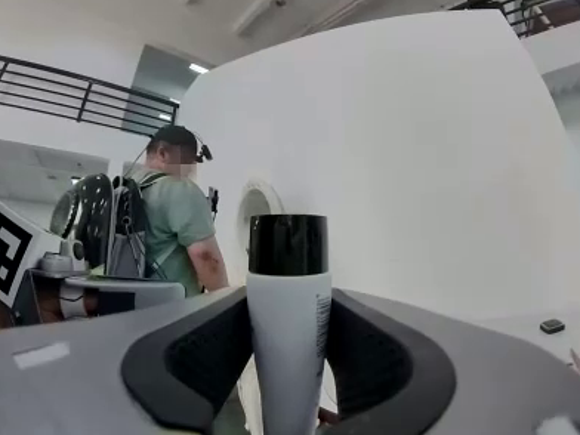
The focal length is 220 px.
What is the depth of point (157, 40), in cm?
363.4
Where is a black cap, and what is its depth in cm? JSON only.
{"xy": [286, 243], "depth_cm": 8.3}
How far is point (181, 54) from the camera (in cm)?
399.4
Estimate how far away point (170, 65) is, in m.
4.007
